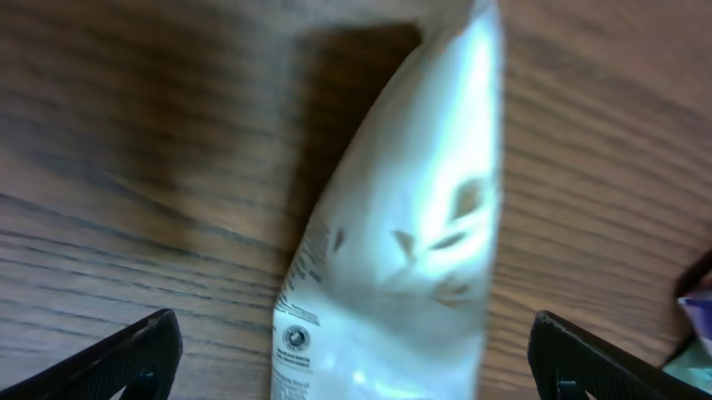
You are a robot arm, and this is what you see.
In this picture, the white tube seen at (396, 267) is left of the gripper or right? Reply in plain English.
Measured against the claw, the white tube seen at (396, 267) lies right.
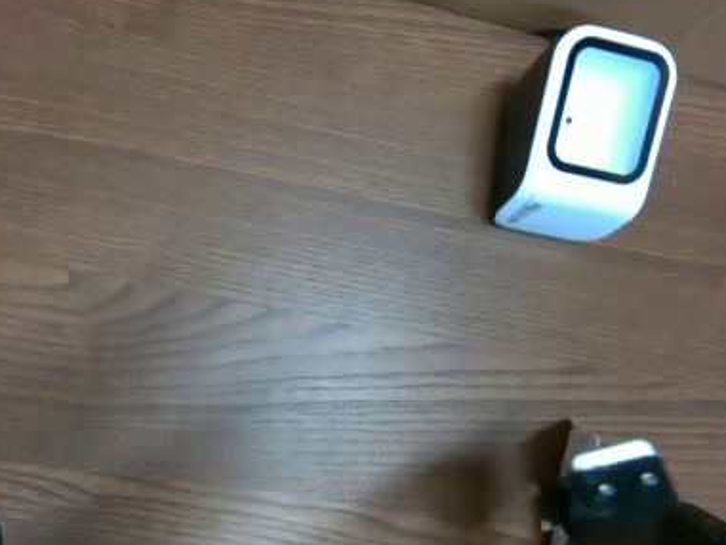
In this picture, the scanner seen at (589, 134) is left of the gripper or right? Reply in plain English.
Measured against the claw, the scanner seen at (589, 134) lies right.
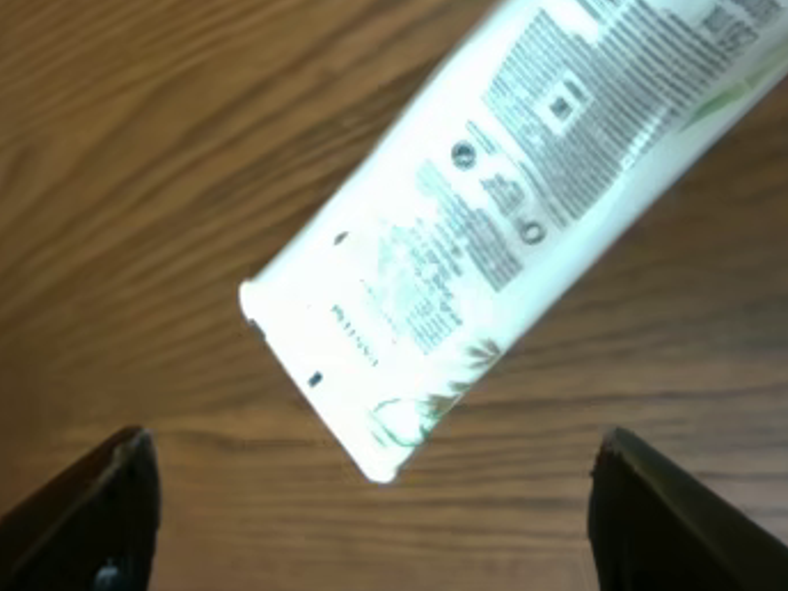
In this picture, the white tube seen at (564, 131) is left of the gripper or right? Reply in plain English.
Measured against the claw, the white tube seen at (564, 131) lies right.
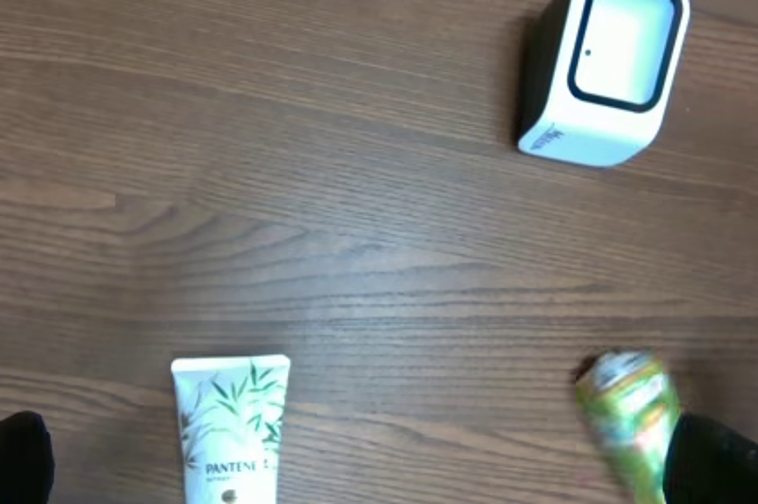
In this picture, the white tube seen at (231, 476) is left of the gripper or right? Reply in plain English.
Measured against the claw, the white tube seen at (231, 476) lies left.
